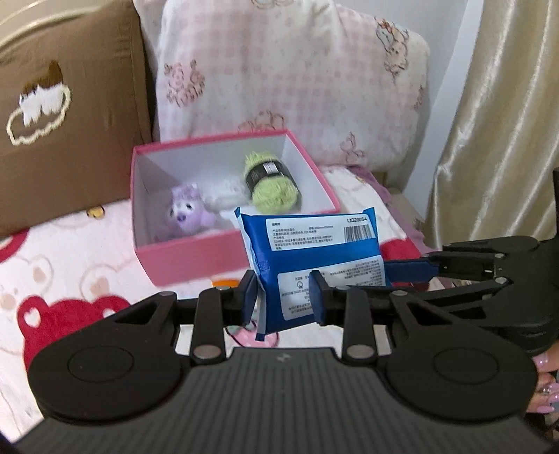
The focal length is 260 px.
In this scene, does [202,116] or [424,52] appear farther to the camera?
[424,52]

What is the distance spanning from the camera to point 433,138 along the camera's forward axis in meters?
0.813

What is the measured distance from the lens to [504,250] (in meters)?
0.141

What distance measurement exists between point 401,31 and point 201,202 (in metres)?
0.545

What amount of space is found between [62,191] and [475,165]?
95.1 cm

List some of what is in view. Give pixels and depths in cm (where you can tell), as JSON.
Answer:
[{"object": "purple plush", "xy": [187, 213], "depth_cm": 39.1}, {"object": "orange sponge", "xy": [224, 282]}, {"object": "open pink box", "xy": [196, 251], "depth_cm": 30.8}, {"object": "gold curtain", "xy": [496, 122], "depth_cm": 47.7}, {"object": "green yarn ball", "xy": [273, 185], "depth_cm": 42.3}, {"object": "blue wipes pack", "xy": [314, 251], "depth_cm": 16.2}]

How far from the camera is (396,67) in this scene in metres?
0.459

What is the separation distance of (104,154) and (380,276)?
422 mm

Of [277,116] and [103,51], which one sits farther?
[277,116]

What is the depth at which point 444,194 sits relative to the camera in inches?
24.91

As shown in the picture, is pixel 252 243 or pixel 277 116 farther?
pixel 277 116

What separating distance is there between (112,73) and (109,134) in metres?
0.098

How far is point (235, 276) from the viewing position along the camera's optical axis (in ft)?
1.262

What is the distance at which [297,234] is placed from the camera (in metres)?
0.161

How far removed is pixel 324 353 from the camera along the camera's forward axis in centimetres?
6.0

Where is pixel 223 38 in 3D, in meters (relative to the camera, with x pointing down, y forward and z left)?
(-0.273, 0.328, 0.090)

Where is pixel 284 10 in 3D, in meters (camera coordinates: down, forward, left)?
(-0.335, 0.330, -0.005)

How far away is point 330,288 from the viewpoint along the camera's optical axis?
114 millimetres
